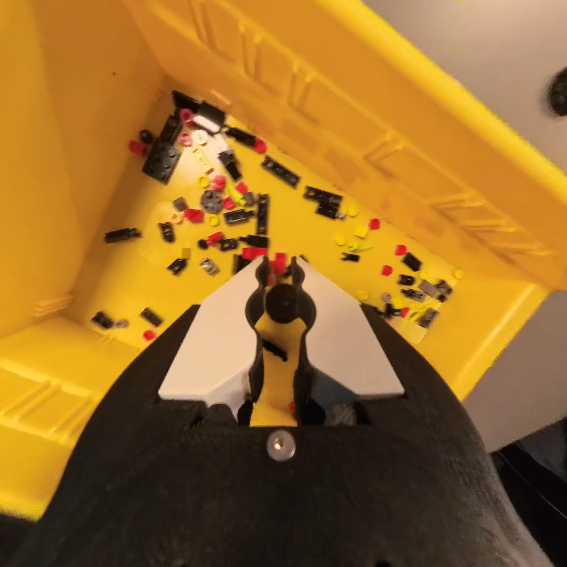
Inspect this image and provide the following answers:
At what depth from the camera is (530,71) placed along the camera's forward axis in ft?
0.554

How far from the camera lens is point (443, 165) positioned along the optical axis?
0.101 m

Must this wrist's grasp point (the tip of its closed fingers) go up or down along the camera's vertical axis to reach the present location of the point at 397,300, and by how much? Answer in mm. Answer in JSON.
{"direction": "down", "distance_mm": 29}

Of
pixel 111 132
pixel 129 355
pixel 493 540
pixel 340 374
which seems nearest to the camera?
pixel 493 540

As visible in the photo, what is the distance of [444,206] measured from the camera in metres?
0.127

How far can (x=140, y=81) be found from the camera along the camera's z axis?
136 millimetres

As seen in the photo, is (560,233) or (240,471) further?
(560,233)

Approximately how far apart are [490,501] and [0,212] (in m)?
0.193

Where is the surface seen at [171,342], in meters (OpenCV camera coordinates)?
(-0.037, 0.020, 0.079)

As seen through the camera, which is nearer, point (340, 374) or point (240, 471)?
point (240, 471)

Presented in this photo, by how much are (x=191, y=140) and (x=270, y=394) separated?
205 mm

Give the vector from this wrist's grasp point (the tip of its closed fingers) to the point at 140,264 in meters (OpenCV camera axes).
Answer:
(-0.105, 0.001, 0.022)

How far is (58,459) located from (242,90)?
202 millimetres

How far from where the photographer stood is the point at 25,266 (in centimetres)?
13.2

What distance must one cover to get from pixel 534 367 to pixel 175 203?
34.9 cm

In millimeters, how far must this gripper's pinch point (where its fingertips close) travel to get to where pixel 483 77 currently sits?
192

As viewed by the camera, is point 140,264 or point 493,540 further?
point 140,264

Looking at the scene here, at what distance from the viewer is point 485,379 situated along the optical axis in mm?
227

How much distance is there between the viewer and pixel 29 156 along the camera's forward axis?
0.349 ft

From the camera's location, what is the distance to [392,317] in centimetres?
19.9

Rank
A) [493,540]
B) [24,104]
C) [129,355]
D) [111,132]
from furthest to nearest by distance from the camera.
[129,355], [111,132], [24,104], [493,540]

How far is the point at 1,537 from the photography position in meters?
1.062

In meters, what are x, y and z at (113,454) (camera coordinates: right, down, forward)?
(-0.037, 0.037, 0.052)

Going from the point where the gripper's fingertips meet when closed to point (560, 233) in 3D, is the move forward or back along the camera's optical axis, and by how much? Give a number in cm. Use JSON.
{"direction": "back", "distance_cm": 5.0}

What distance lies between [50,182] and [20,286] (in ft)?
0.207

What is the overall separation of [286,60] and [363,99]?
0.034 metres

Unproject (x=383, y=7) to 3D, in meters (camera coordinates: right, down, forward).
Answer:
(0.065, -0.178, 0.154)
